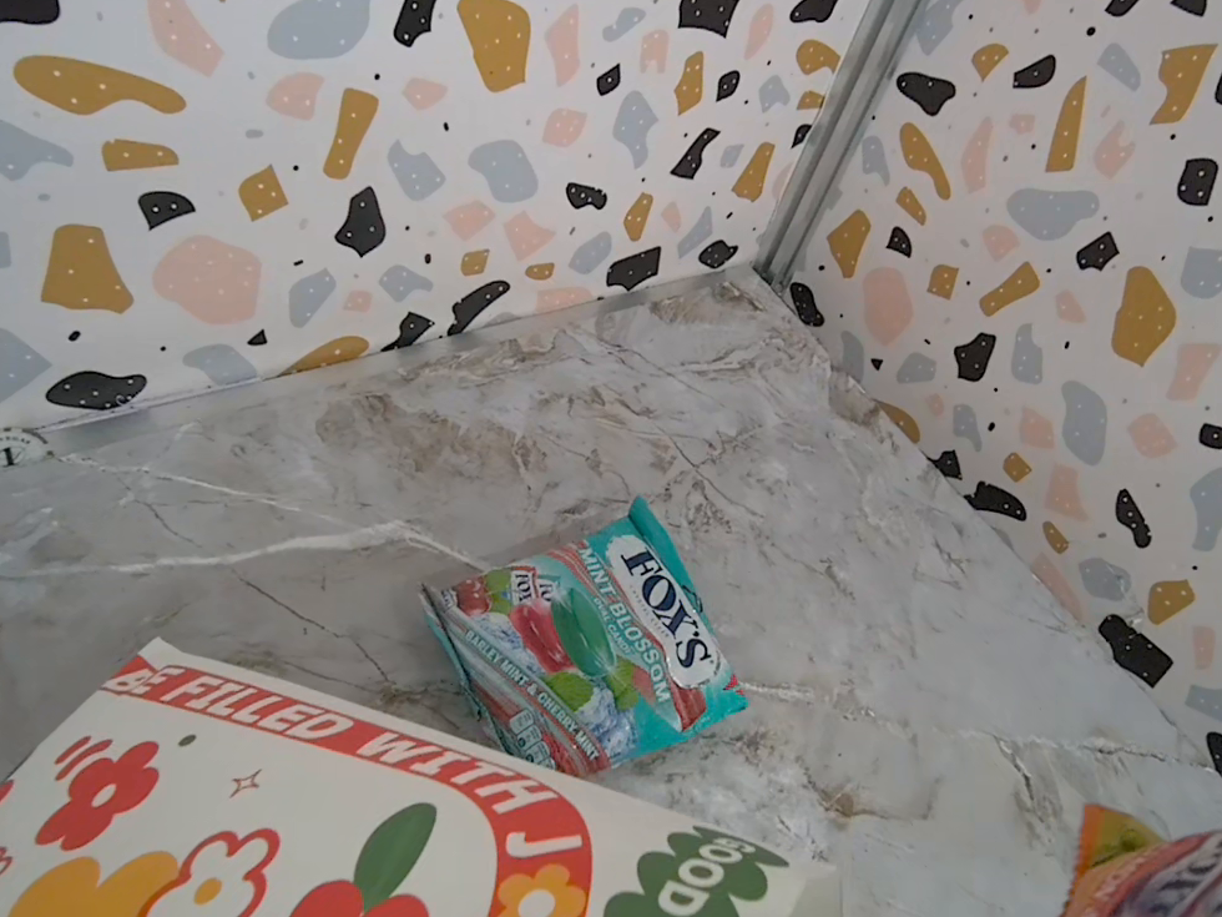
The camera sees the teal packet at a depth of 17 in.
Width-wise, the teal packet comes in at 6 in.
